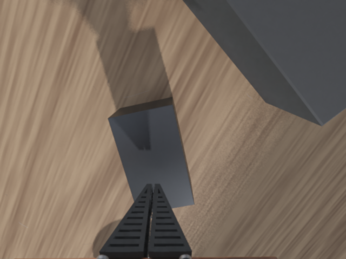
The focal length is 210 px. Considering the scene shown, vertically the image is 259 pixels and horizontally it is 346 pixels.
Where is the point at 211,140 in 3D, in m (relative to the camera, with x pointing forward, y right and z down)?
(0.191, 0.035, 0.009)

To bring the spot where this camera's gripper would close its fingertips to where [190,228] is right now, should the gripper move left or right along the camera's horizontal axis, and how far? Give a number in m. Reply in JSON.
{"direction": "right", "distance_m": 0.031}

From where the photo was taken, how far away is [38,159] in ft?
0.645

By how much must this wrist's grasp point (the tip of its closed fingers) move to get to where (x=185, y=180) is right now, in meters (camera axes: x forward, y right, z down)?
(0.020, 0.022, -0.002)

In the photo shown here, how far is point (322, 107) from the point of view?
108mm

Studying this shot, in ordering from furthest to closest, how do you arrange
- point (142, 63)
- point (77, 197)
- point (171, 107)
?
point (77, 197), point (142, 63), point (171, 107)

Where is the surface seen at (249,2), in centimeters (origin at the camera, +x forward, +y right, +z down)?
(9.4, 3.4, -5.6)

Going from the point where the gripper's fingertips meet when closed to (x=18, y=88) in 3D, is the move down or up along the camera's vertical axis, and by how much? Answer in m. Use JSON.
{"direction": "up", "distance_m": 0.075}

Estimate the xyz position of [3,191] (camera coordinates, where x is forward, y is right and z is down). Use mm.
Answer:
(207, -165, 61)

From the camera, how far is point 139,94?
0.179 meters

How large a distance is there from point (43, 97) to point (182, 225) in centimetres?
17.7

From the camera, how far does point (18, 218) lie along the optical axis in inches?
8.50

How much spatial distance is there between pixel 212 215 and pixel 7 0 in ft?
0.825

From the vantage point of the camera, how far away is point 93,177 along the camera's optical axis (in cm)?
20.2

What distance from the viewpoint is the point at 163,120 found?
14.8 centimetres

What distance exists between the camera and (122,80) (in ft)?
0.575

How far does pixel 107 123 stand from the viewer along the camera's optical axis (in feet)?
0.611

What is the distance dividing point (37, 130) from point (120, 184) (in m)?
0.088

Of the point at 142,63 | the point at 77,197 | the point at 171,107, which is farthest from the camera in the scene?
the point at 77,197

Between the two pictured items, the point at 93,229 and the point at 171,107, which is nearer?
the point at 171,107

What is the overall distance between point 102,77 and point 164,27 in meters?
0.063

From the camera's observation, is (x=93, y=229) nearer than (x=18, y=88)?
No

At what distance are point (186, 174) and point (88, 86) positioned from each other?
0.353ft

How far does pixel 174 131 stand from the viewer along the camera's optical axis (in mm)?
150

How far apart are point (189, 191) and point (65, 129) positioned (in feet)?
0.393

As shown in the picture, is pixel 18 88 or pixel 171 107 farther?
pixel 18 88

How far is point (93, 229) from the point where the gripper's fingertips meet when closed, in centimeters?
12.2
